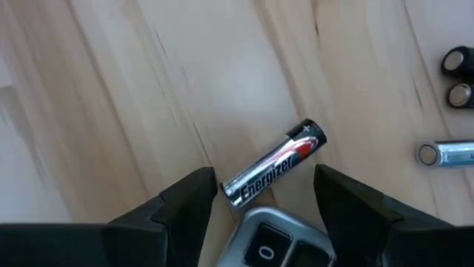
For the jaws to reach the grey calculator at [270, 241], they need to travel 0.2cm to the right, 1.9cm down and 2.0cm back.
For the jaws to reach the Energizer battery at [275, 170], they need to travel 0.4cm to the right, 0.6cm up and 0.5cm back.
